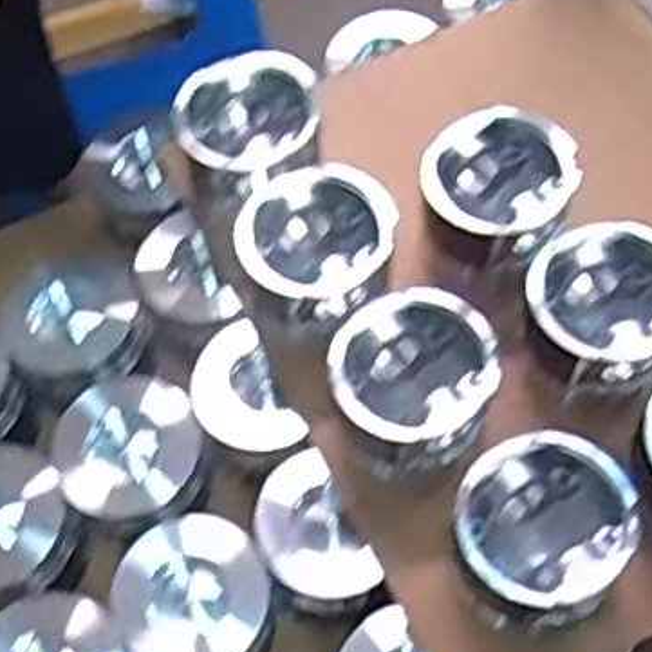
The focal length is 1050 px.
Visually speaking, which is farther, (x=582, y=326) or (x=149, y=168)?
(x=149, y=168)

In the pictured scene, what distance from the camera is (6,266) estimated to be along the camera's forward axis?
982 millimetres

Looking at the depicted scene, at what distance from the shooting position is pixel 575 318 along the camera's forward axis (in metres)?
0.811

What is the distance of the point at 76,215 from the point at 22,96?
0.415 ft

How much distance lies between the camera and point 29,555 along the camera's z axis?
0.856m

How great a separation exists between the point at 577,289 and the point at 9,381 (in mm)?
461

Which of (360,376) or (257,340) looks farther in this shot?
(257,340)

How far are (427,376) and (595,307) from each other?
14.6 centimetres

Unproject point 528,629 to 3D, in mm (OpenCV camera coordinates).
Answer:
(137, 206, 711)

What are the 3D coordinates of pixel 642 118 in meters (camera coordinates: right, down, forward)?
(0.275, -0.181, 0.925)

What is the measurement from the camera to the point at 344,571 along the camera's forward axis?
29.82 inches

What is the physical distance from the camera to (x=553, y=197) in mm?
794

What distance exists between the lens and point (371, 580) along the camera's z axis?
75.5cm

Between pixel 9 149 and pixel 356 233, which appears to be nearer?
pixel 356 233

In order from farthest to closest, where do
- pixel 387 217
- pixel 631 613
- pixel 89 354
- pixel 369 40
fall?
pixel 369 40, pixel 89 354, pixel 387 217, pixel 631 613

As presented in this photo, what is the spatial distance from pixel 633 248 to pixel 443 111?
0.263m

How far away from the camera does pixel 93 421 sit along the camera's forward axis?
31.25 inches

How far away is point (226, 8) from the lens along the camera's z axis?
1178mm

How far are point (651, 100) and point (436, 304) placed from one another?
33.5 cm

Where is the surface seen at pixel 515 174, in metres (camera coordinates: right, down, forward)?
(0.147, -0.117, 0.820)

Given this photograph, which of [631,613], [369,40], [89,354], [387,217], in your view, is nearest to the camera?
[631,613]

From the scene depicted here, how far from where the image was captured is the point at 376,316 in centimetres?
75.2

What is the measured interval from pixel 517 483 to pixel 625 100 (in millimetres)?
410
